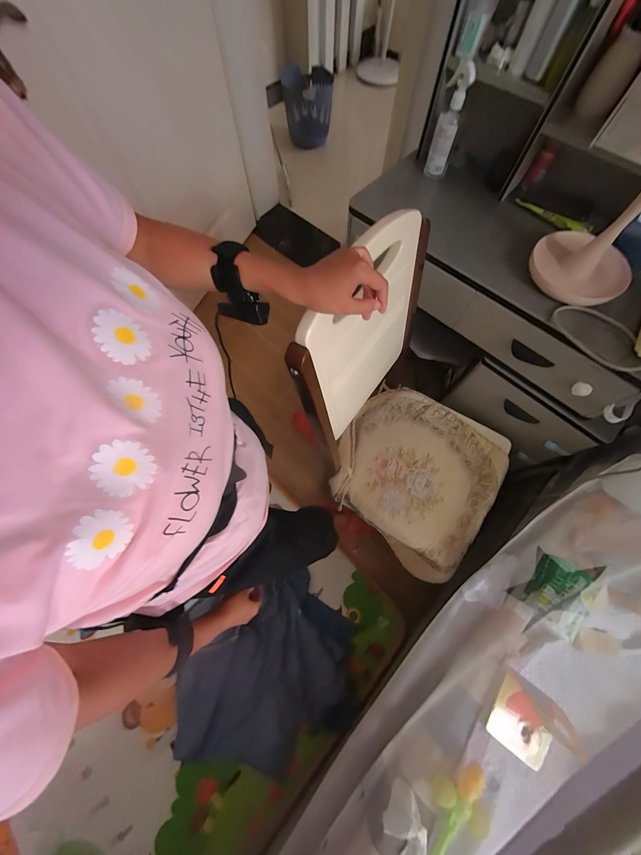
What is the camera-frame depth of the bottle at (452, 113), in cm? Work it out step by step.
Opposite edges: (468, 59), (429, 177)
Actual size parallel to the image plane ≈ 28.3 cm
Size in pixels = √((468 − 429)² + (177 − 59)²) = 124 px
Focal length ≈ 280 px
Depth = focal length × actual size ÷ size in pixels = 280 × 28.3 ÷ 124 = 63.9 cm
